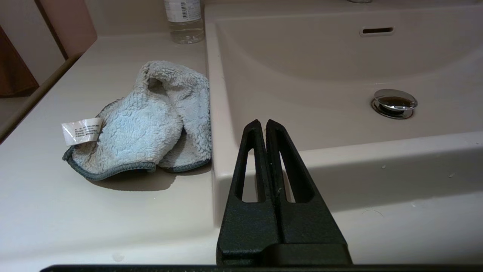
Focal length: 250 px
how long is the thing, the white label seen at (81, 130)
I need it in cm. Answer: 3 centimetres
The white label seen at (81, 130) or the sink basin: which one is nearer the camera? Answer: The white label
